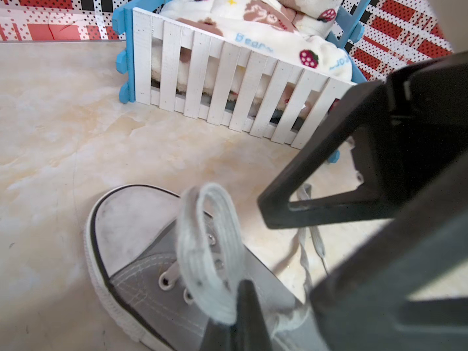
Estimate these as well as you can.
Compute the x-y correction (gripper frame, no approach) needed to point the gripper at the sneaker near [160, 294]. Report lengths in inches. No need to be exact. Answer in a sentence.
The sideways and vertical offset from the gripper's axis to the sneaker near [160, 294] is 2in to the left and 1in down.
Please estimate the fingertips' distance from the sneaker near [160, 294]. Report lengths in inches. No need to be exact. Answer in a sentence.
The gap between the jaw tips and the sneaker near [160, 294] is about 2in.
